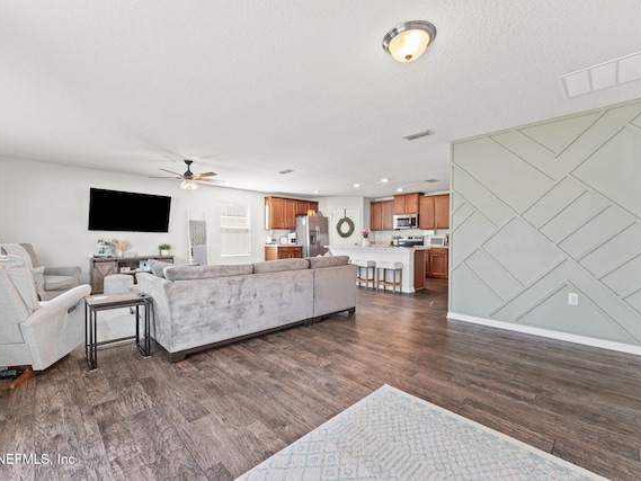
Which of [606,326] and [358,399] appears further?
[606,326]

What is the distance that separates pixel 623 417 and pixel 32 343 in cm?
421

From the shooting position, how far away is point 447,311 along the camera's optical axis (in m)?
4.35

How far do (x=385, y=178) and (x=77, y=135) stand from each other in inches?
220

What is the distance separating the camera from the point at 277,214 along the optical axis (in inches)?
334

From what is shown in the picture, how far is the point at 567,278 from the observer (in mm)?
3268

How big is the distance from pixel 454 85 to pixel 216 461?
10.7ft

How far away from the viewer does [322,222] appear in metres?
8.95

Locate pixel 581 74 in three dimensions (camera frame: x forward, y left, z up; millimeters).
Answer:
(2395, -2166, 1379)

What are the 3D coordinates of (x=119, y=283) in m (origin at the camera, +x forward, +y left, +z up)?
(4.43, 3.29, -0.70)

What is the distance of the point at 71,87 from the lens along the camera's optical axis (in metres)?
2.42

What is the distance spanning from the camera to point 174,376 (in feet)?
7.49

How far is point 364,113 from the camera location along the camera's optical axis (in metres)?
3.09

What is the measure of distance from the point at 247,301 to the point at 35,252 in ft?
15.4

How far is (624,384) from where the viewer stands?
231 cm

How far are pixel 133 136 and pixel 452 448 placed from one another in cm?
463

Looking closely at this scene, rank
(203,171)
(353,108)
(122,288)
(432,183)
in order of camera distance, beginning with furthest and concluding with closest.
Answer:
(432,183) > (203,171) > (122,288) > (353,108)

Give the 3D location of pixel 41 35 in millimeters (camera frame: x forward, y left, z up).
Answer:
(1794, 1879, 1377)

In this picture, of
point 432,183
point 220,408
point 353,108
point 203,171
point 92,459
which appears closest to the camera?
point 92,459

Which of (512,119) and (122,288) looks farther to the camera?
(122,288)

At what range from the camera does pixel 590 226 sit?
10.3 feet

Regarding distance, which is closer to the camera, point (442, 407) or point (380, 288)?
point (442, 407)

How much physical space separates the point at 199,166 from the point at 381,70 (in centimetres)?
404
